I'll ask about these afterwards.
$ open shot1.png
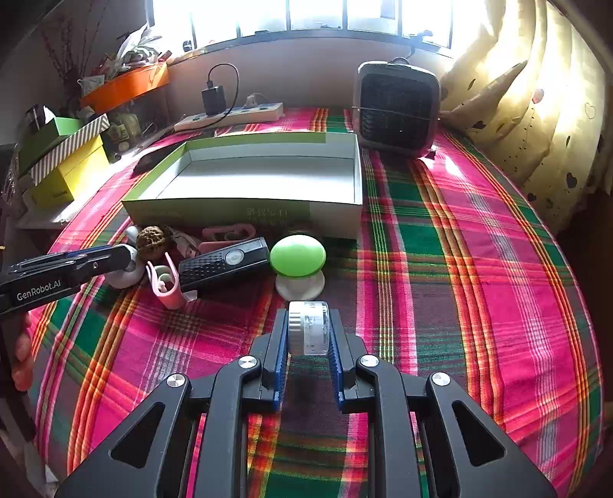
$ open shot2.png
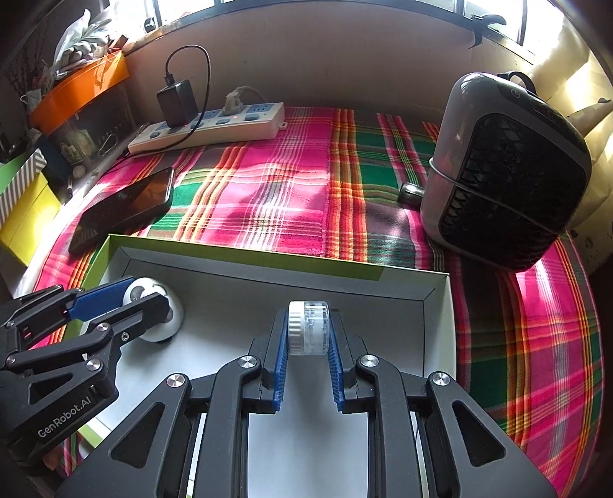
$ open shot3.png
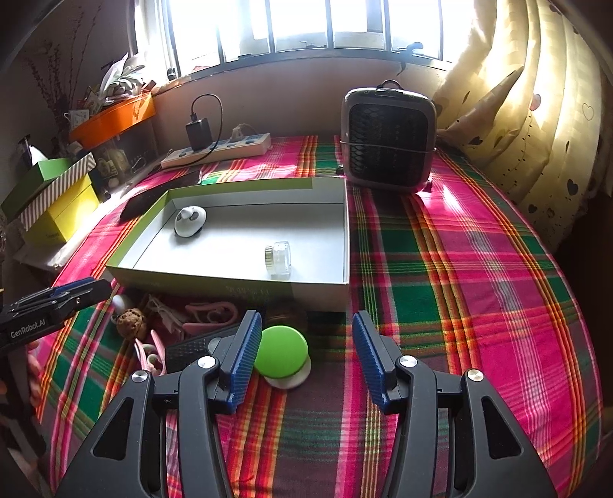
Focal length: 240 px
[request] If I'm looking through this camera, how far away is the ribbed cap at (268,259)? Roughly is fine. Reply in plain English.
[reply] 0.18 m from the camera.
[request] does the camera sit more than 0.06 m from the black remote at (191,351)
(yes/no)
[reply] yes
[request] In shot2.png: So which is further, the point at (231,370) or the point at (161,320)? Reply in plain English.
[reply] The point at (161,320) is further.
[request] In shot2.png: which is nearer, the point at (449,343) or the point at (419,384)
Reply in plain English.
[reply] That would be the point at (419,384).
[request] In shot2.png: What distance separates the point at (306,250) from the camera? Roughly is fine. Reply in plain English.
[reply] About 0.17 m.
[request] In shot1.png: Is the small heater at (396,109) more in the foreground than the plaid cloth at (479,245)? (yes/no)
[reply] no
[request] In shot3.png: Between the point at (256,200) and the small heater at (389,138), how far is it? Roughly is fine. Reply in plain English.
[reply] roughly 0.18 m
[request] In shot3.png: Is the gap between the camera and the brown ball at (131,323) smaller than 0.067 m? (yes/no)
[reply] no
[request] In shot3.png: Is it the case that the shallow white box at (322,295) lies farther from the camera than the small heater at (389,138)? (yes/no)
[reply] no
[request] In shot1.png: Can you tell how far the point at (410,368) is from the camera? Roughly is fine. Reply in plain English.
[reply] Estimated at 0.12 m.
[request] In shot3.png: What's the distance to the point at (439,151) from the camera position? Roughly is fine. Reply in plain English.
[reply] Close to 0.41 m.
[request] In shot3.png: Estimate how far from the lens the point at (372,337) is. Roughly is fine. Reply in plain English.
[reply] The camera is 0.09 m from the point at (372,337).
